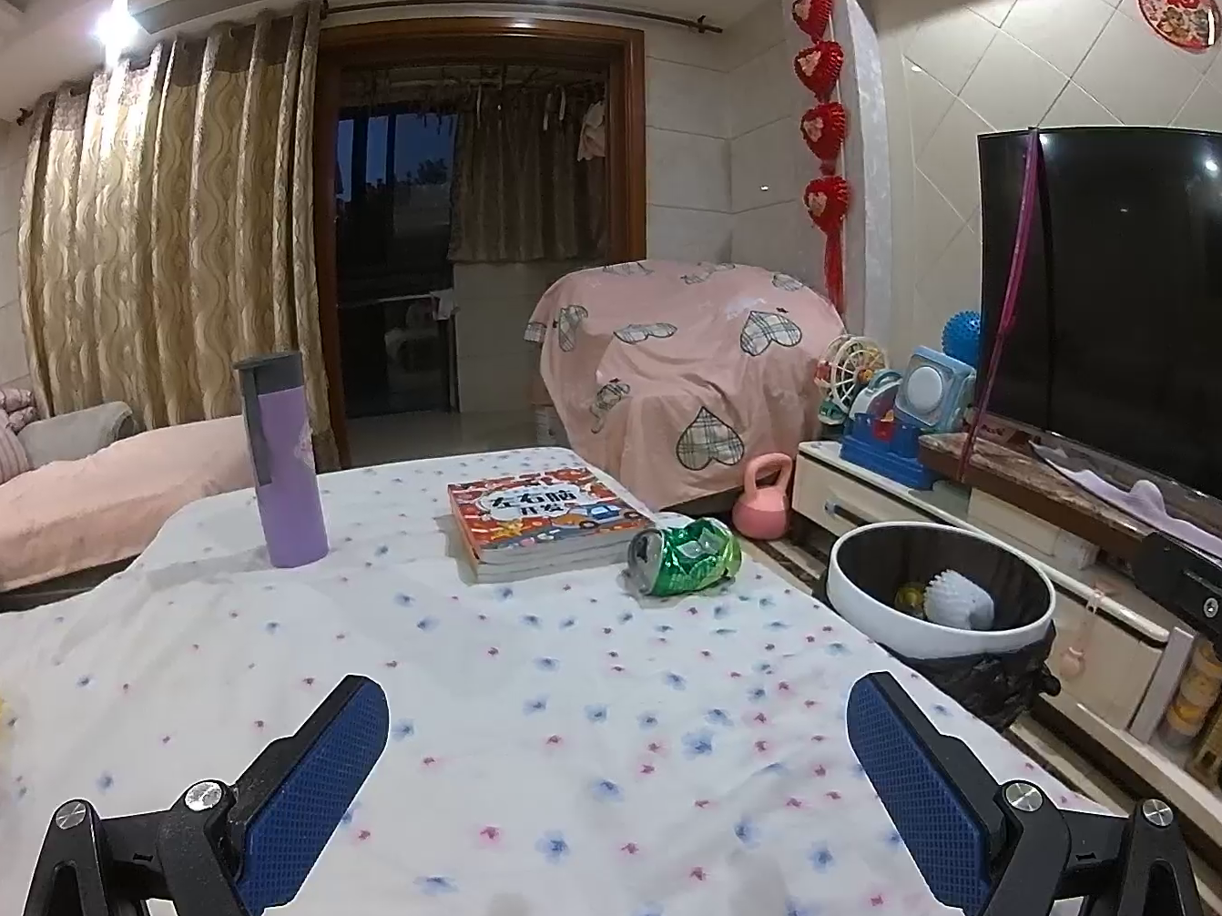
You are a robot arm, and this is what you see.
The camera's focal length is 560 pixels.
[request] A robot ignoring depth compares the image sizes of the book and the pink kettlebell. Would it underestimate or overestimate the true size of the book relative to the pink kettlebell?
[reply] overestimate
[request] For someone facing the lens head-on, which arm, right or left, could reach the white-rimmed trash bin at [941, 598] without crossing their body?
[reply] left
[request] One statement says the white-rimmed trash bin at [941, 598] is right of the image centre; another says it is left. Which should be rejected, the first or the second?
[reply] the second
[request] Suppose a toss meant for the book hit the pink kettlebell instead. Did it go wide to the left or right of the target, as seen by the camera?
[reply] right
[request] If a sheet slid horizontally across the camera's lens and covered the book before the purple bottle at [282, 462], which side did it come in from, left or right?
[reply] right
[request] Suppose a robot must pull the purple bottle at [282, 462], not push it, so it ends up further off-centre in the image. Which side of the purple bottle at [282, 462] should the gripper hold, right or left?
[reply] left
